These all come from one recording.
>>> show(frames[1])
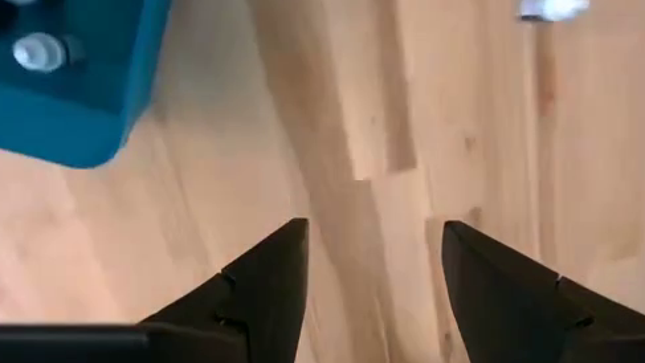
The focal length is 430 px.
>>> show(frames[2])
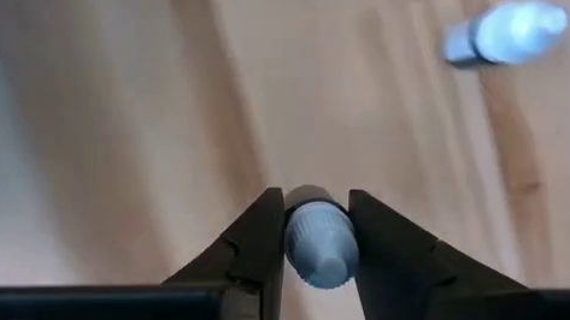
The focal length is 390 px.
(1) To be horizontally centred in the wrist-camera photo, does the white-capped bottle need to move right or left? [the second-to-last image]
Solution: right
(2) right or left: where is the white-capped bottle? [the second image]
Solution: right
